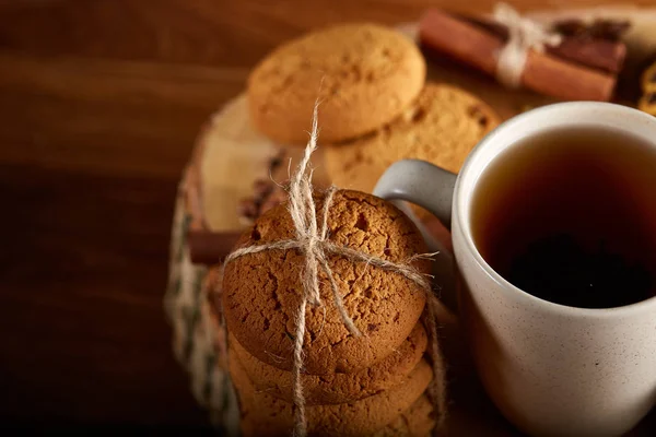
What width must the gripper clear to close on the bundle of cinnamon sticks near column 546, row 68? Give it in cm. Answer in JSON.
Answer: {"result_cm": 2.8}
How big is the bundle of cinnamon sticks near column 546, row 68 along its longest side? Give it in cm. Answer in JSON.
Answer: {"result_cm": 8.4}
Which one is more distant from the lens: the bundle of cinnamon sticks near column 546, row 68 or the mug handle near column 430, row 199? Answer in JSON.
Answer: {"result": "bundle of cinnamon sticks"}
